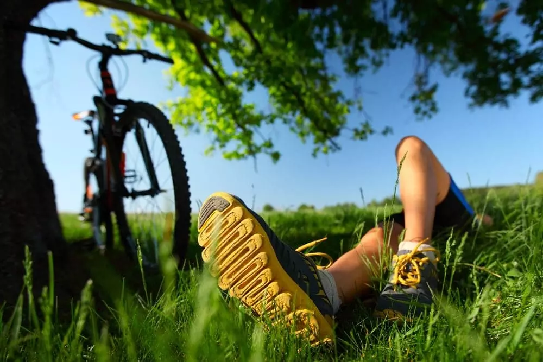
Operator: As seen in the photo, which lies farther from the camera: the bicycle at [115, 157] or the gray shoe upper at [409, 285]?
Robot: The bicycle
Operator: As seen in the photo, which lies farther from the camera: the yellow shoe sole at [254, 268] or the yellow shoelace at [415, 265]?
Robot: The yellow shoelace
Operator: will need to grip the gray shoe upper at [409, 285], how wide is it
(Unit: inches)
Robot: Roughly 4.0 inches
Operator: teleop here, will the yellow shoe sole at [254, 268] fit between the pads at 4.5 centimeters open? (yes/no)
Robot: No
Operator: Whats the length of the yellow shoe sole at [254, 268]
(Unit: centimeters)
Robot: Roughly 32.4 centimeters
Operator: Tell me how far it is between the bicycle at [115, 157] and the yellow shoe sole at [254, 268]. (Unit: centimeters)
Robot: Roughly 92.5 centimeters
